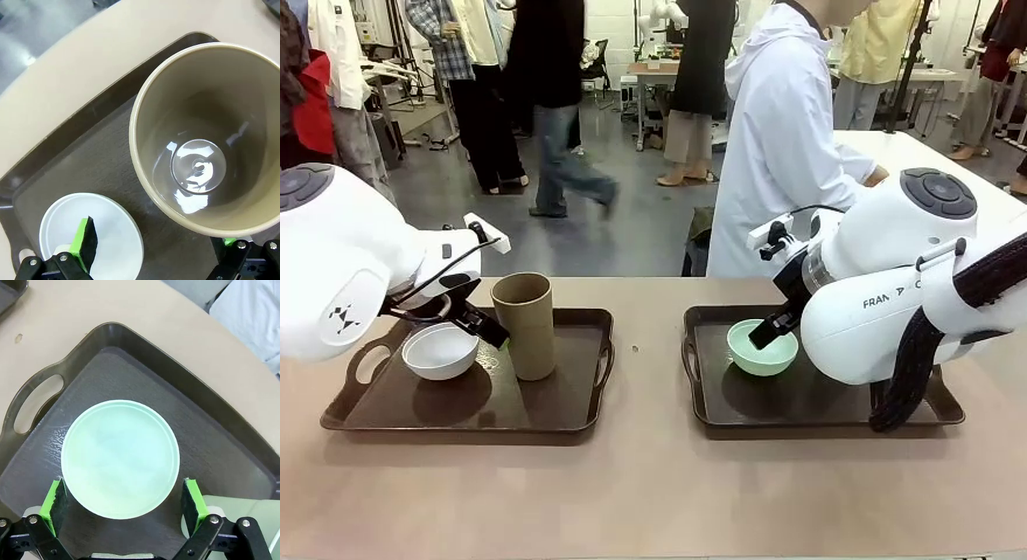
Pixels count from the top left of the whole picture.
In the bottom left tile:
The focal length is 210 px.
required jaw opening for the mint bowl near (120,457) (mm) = 112
